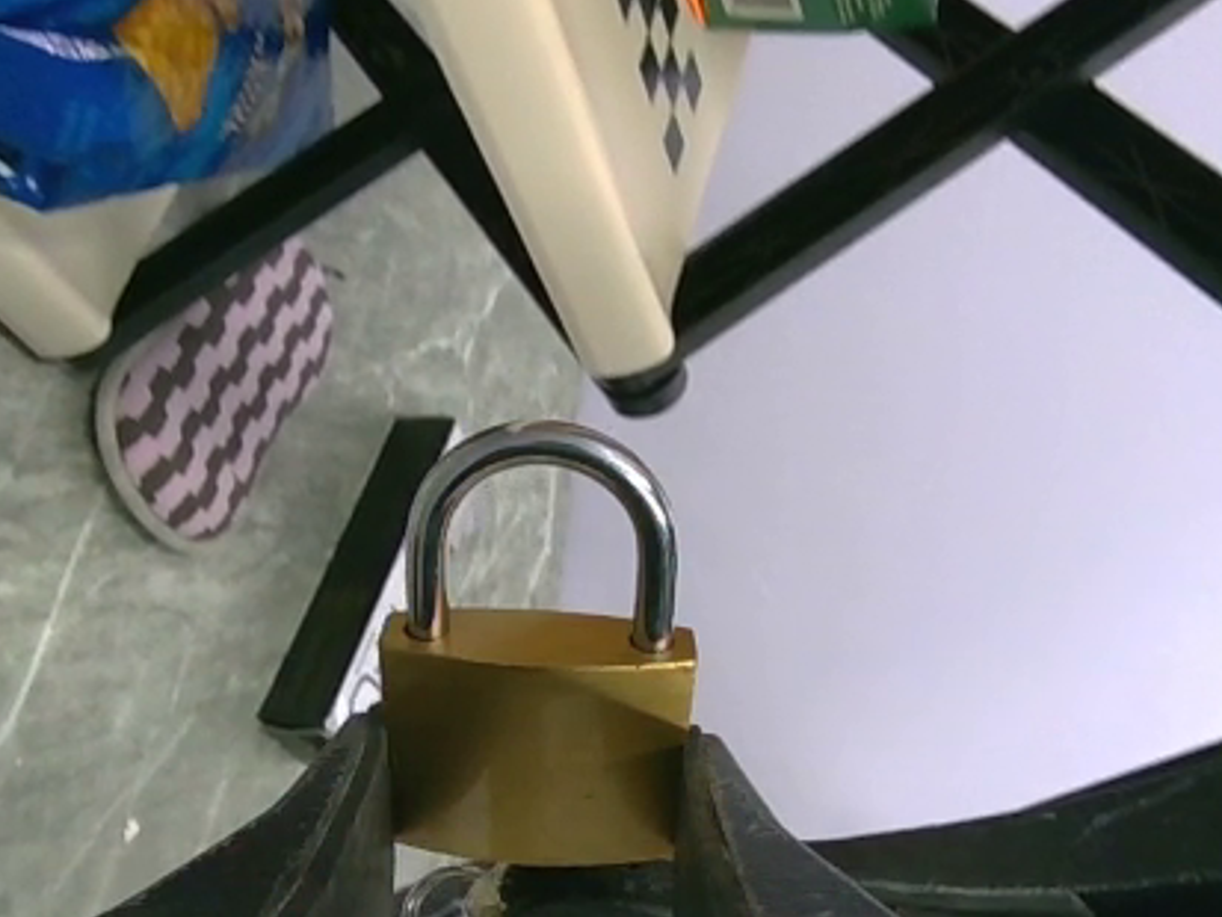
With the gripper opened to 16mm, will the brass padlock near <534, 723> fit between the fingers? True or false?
false
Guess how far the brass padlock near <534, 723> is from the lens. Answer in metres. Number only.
0.133
